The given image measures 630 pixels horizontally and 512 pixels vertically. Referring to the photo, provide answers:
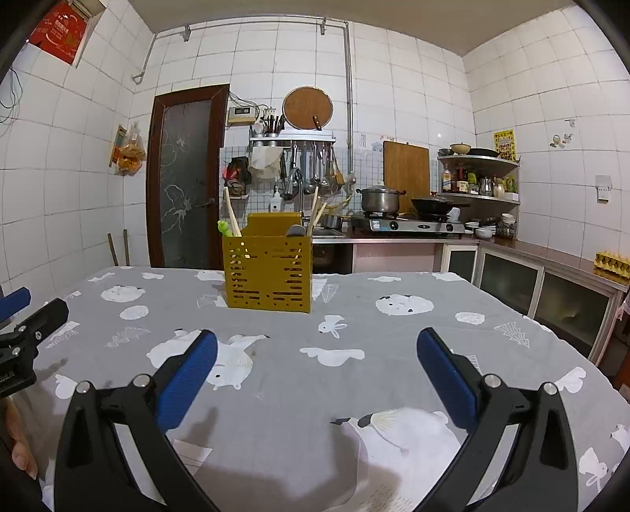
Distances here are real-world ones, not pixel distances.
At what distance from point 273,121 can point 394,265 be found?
4.114 feet

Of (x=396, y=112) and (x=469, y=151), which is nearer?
(x=469, y=151)

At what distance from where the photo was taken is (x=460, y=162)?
1.64 metres

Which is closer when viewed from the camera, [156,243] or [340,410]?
[340,410]

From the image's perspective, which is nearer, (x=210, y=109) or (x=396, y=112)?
(x=210, y=109)

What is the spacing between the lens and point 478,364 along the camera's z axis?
0.23 meters

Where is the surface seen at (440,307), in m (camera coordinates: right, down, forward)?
(0.234, 0.092, 0.408)

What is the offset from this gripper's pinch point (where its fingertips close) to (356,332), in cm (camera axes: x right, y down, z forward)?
(5.7, 7.1, 20.8)

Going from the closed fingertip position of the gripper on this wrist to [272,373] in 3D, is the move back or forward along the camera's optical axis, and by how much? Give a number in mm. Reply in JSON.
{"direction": "forward", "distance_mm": 116}

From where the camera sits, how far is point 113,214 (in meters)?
1.33

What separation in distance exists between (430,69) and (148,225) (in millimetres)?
2843

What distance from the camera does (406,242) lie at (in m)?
1.24

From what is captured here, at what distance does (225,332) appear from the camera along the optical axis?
327 mm

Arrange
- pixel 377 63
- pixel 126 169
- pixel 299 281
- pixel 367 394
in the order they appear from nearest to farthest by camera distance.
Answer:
pixel 367 394 < pixel 299 281 < pixel 126 169 < pixel 377 63

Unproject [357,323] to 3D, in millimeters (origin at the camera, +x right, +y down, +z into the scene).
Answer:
(64, 100, 365)

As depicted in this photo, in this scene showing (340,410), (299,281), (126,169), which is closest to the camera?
(340,410)

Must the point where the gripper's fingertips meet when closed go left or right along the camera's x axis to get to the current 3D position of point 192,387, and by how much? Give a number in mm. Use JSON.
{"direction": "left", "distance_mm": 49}

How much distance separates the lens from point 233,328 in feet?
1.11

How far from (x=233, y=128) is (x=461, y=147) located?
1.75 metres

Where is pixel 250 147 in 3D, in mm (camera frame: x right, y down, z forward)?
(-454, -769, 1522)

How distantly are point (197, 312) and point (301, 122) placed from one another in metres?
1.59

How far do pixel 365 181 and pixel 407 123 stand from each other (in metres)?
0.66

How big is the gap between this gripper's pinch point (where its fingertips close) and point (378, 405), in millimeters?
137

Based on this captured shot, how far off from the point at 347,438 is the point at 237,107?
1.87 metres

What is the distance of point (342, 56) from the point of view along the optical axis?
1472 mm

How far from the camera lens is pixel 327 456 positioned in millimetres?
141

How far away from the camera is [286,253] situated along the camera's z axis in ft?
1.28
